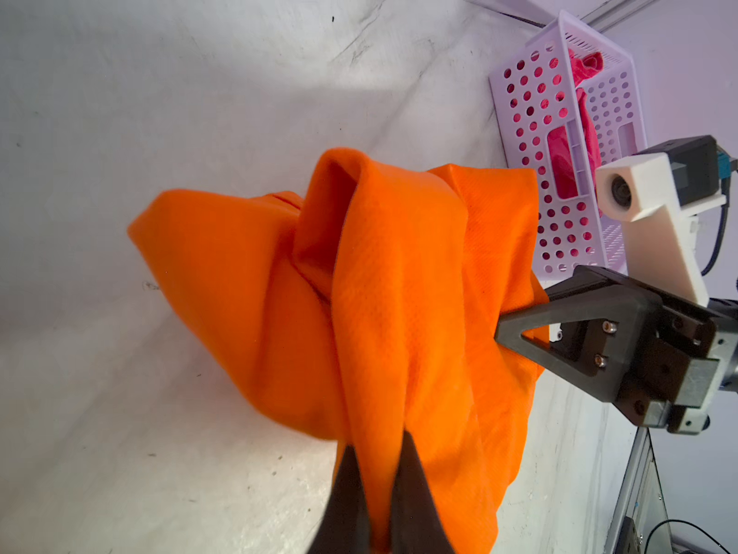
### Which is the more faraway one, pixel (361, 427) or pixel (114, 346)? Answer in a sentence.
It would be pixel (114, 346).

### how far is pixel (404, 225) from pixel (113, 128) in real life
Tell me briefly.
Around 5.7 inches.

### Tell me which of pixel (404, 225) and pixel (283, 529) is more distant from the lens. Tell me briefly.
pixel (283, 529)

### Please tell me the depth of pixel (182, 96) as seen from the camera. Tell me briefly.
6.2 inches.

